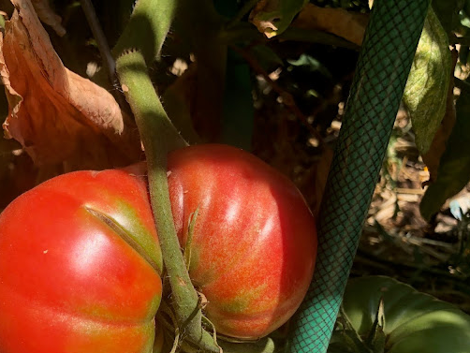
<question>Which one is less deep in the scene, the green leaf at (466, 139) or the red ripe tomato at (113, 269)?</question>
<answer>I'd say the red ripe tomato.</answer>
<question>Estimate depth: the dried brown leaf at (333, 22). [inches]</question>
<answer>14.4 inches.</answer>
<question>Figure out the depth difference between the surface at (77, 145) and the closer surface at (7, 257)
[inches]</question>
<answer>The gap is 1.8 inches.</answer>
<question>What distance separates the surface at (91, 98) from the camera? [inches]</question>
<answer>Depth: 13.1 inches.</answer>
